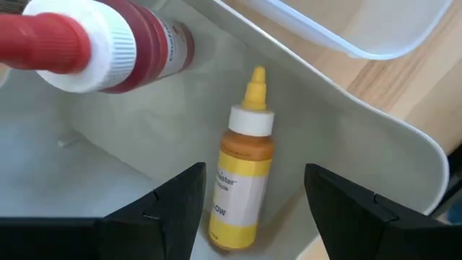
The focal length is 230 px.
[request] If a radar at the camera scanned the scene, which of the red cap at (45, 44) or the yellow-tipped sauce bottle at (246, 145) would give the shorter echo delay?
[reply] the red cap
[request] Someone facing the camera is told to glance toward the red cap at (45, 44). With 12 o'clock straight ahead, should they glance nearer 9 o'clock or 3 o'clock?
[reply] 3 o'clock
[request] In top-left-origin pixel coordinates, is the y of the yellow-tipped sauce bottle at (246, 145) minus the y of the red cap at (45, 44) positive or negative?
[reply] positive
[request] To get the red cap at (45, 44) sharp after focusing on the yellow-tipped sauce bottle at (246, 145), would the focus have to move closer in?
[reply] yes
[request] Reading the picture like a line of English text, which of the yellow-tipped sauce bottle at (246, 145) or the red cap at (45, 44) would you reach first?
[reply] the red cap
